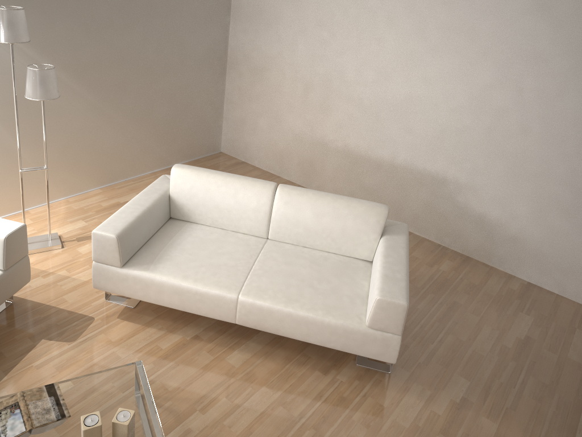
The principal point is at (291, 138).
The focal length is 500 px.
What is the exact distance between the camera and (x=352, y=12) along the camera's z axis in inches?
170

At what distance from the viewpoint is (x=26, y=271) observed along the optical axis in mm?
2851

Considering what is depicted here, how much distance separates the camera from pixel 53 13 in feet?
12.2

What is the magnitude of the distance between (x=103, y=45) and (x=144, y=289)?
2.21 meters

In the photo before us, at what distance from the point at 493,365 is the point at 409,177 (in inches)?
66.5

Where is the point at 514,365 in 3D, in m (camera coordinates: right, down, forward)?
(1.34, 1.35, 2.98)

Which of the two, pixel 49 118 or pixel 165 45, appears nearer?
pixel 49 118

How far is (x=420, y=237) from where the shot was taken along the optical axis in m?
4.33

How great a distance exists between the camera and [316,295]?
9.04ft

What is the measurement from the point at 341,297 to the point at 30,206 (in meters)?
2.72

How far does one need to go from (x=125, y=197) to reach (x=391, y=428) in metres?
2.91

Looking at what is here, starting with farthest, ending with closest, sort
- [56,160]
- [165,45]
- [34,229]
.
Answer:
1. [165,45]
2. [56,160]
3. [34,229]

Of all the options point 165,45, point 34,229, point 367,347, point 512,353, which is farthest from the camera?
point 165,45

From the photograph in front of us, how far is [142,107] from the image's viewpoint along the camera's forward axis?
463 centimetres

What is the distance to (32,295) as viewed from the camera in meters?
3.08

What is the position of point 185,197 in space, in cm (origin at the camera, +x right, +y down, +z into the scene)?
(-71, 39, 331)

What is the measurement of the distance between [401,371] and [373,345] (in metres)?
0.39

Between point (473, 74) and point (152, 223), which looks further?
point (473, 74)

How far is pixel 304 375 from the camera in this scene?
8.91 feet

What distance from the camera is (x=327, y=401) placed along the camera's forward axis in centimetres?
257

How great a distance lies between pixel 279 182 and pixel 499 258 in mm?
2162

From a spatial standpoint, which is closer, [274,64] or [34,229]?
[34,229]

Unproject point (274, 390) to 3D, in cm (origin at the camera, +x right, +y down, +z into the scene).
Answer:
(-9, 131, 260)
